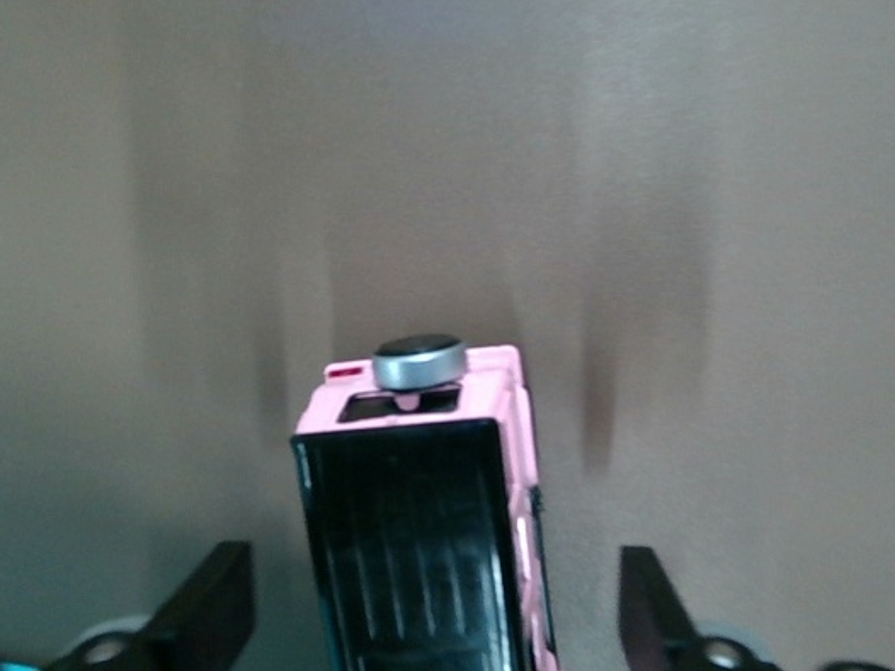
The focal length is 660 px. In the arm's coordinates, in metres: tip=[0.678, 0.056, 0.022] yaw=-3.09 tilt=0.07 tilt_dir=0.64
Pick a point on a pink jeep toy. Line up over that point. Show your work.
Pink jeep toy: at (424, 559)
Going straight down, the gripper lands at: (442, 562)
Error right in the picture: about 0.001 m
Error up in the picture: about 0.019 m
Picture right, in the arm's axes = (cos(yaw), sin(yaw)) = (cos(-3.09), sin(-3.09)) = (-0.999, -0.052)
Picture up, in the arm's axes = (-sin(yaw), cos(yaw)) = (0.052, -0.999)
Move = error right * picture right + error up * picture up = 0.001 * (-0.999, -0.052) + 0.019 * (0.052, -0.999) = (0.000, -0.019) m
Goal = tip + move = (0.678, 0.056) + (0.000, -0.019) = (0.678, 0.037) m
Distance to move = sqrt(0.000^2 + (-0.019)^2) = 0.019 m
Lined up before moving (within 0.02 m)? 0.019 < 0.02, so yes
